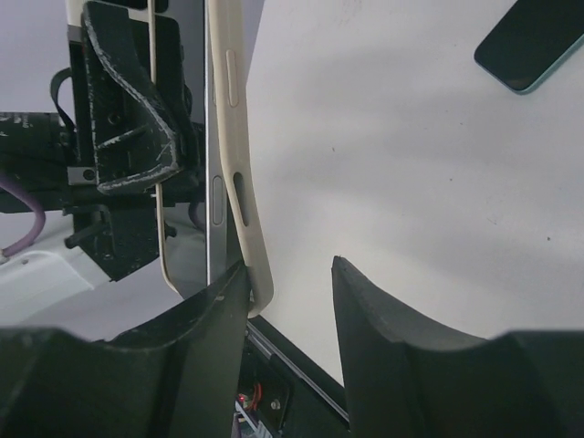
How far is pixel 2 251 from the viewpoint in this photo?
28.6 cm

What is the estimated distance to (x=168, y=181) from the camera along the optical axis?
0.166 metres

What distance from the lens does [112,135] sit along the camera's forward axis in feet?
0.616

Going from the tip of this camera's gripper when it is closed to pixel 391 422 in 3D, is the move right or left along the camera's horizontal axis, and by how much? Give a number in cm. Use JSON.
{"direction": "right", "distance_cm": 1.9}

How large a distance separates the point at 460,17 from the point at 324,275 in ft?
1.037

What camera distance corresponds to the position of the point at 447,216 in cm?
33.5

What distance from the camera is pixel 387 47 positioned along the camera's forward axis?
0.417 meters

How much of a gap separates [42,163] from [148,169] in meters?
0.125

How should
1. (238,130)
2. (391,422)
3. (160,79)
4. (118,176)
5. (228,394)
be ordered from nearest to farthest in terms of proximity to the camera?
(391,422) < (228,394) < (238,130) < (160,79) < (118,176)

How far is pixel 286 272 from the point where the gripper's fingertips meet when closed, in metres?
0.377

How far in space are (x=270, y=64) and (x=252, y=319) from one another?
0.442 m

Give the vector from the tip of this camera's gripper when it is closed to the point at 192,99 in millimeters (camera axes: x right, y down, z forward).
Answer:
(-43, -72, 6)

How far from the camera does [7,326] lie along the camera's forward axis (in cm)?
28.6

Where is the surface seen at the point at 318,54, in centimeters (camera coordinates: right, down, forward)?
(3.8, -24.9, 51.9)

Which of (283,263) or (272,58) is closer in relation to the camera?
(283,263)

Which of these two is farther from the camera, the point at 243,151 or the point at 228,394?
the point at 243,151

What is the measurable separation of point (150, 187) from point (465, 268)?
27.1cm

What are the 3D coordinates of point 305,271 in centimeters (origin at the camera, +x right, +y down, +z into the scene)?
(1.7, 6.5, 48.9)

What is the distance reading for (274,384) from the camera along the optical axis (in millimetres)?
505

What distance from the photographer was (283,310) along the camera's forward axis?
0.519 metres

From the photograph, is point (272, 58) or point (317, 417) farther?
point (272, 58)

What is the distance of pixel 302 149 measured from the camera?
0.525m

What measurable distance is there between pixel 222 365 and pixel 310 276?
0.394 metres

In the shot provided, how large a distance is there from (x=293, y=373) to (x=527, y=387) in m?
0.488

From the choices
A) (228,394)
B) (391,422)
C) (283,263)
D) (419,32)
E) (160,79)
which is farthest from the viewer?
(283,263)

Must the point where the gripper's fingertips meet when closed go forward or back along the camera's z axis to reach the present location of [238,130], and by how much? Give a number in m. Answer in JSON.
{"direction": "back", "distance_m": 0.028}

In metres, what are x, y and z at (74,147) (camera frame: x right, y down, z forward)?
(-0.153, -0.053, 0.246)
